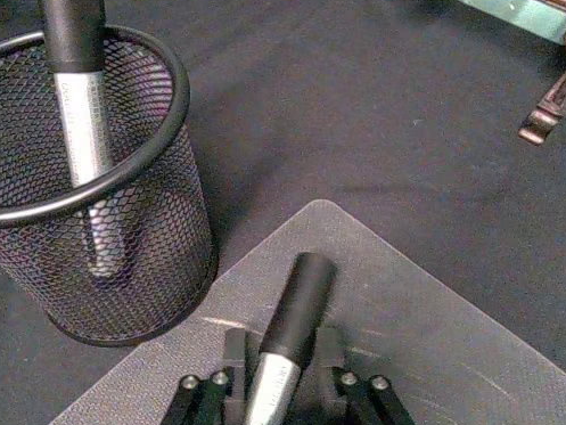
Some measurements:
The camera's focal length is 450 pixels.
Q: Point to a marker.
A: (292, 310)
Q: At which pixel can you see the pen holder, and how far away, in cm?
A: (150, 259), 15 centimetres
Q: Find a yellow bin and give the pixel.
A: not in the image
